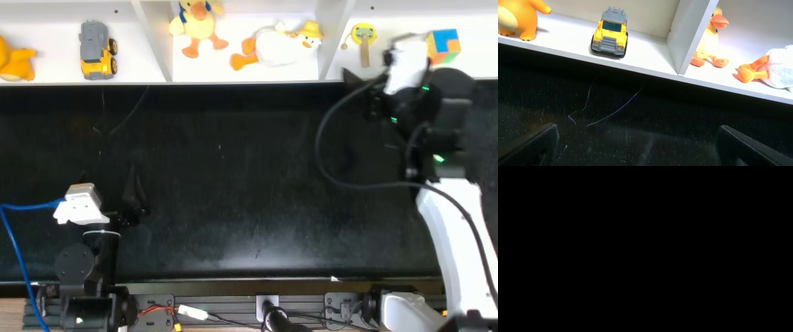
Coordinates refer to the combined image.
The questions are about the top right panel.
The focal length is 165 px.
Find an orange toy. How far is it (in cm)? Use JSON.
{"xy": [516, 11], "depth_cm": 25.3}
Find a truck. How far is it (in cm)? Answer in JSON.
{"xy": [610, 33], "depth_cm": 27.5}
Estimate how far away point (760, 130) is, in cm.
36.0
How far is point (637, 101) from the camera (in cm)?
35.7
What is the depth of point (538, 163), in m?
0.085
